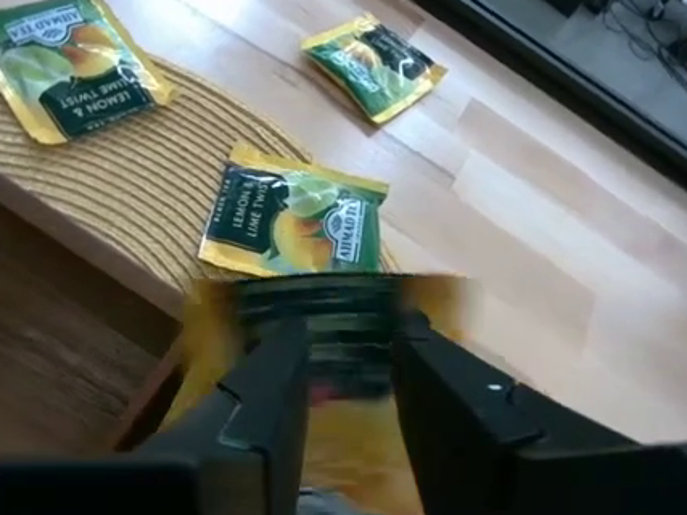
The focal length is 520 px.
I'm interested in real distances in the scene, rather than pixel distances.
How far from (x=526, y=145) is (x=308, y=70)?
0.477 ft

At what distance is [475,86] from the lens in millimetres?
345

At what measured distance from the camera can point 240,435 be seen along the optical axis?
0.198ft

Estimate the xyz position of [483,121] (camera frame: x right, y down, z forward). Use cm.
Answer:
(8.6, -8.4, 32.9)

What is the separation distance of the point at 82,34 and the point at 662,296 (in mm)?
339

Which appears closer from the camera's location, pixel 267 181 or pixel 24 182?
pixel 24 182

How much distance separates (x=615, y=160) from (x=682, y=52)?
2892mm

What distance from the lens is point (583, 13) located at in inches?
99.42

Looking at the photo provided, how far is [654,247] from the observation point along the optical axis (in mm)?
335

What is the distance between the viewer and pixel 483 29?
14.25 inches

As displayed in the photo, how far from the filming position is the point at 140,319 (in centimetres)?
17.9

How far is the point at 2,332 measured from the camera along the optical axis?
16.0 cm

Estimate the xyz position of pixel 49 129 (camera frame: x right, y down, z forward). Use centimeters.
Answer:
(-12.1, -5.2, 20.6)

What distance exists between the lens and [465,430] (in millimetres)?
70

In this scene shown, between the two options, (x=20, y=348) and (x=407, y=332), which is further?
(x=20, y=348)

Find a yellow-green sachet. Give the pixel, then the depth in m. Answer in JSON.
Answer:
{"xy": [61, 74], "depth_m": 0.219}

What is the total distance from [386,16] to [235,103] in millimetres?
148

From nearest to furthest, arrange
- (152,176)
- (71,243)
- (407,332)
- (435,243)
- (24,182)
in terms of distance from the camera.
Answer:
(407,332) → (71,243) → (24,182) → (152,176) → (435,243)
